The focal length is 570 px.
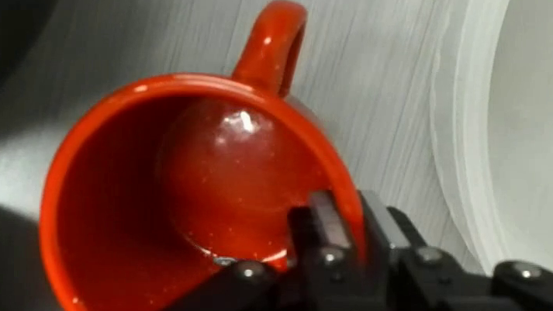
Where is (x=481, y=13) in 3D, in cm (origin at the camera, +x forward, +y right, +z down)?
(17.7, 6.1, -4.3)

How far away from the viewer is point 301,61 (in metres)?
0.233

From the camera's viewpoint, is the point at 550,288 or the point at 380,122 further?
the point at 380,122

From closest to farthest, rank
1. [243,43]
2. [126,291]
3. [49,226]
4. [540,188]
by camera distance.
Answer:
[49,226]
[126,291]
[243,43]
[540,188]

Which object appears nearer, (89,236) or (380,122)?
(89,236)

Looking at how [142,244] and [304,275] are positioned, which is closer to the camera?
[304,275]

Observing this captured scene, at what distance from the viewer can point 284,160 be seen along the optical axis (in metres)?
0.199

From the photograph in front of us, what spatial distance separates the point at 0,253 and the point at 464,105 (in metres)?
0.185

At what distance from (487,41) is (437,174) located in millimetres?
82

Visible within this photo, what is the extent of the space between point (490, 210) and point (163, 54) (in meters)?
0.133

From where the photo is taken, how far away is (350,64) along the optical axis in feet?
0.775

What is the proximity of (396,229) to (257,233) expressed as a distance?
0.073 meters

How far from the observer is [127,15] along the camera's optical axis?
0.729 feet

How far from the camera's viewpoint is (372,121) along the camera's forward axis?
240 millimetres

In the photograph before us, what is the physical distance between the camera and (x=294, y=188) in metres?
0.201

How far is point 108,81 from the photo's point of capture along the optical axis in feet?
0.734

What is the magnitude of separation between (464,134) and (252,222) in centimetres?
7.8

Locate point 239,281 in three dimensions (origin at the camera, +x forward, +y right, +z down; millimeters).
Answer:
(115, -8, 26)

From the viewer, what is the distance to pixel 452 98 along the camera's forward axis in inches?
7.60

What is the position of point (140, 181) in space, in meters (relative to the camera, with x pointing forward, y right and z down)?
(0.198, -0.048, 0.009)

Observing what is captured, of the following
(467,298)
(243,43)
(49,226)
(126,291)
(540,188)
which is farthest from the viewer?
(540,188)

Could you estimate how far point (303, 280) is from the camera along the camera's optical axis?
0.399 ft

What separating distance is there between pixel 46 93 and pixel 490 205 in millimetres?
169
